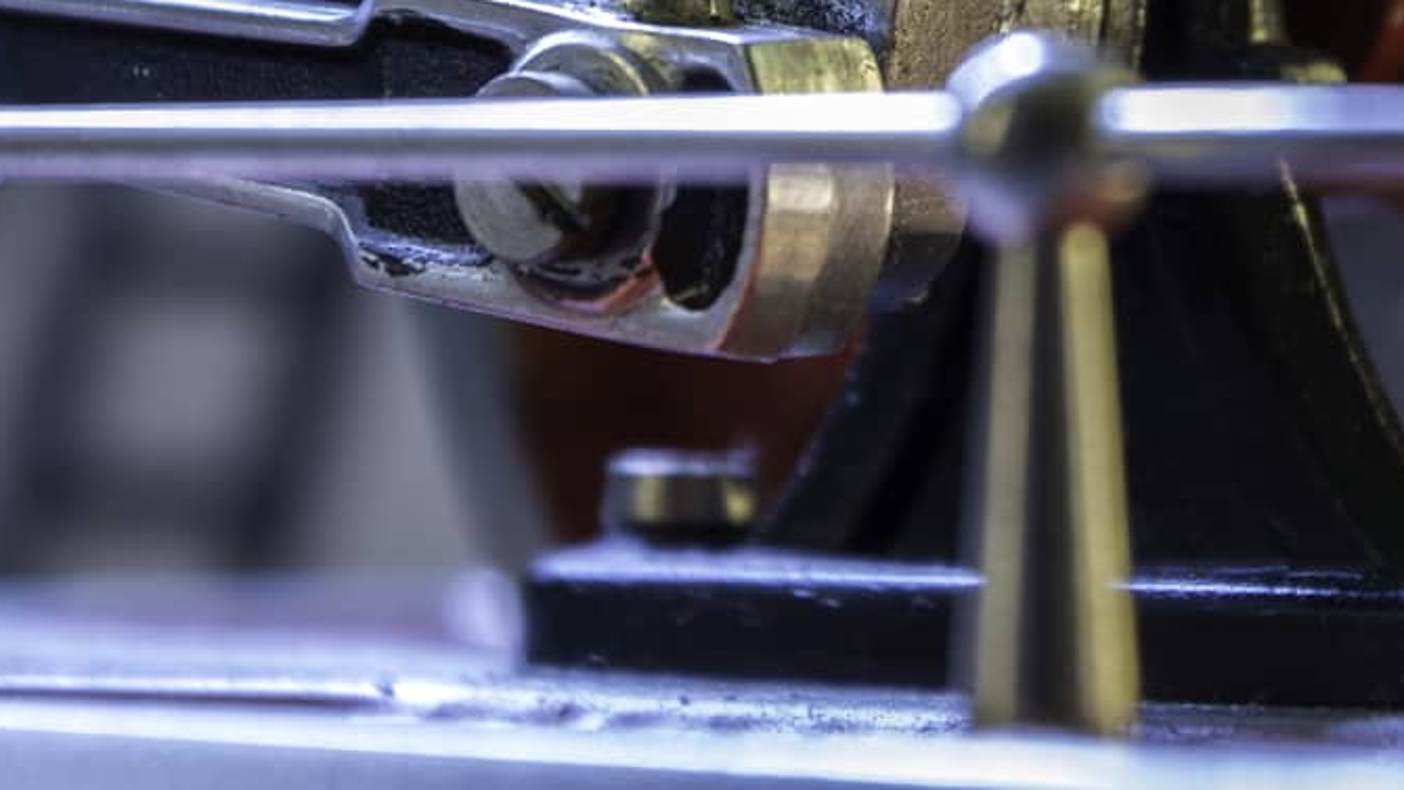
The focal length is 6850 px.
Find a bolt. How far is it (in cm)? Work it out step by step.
Position in the image: (552, 198)
Endpoints: (520, 269), (587, 30)
Apparent span = sqrt((587 - 520)**2 + (269 - 30)**2) = 248 px
Physical span ~ 1.4 cm
Depth = focal length * physical span / apparent span = 6850 * 1.4 / 248 = 38.7 cm
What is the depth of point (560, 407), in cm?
50.4
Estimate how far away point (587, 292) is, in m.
0.390
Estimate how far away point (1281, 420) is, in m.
0.412
